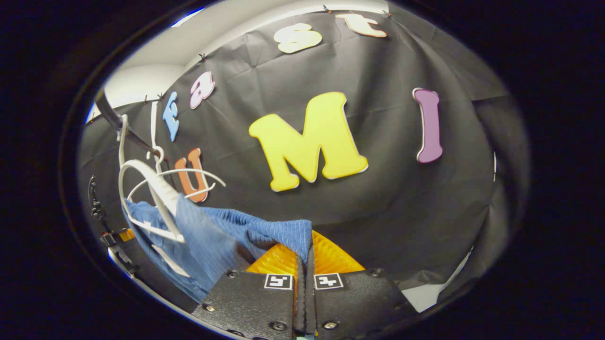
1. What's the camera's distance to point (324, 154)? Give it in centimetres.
45.4
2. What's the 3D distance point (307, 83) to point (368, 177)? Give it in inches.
16.4
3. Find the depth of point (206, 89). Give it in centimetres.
54.3
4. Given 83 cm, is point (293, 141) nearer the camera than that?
Yes.
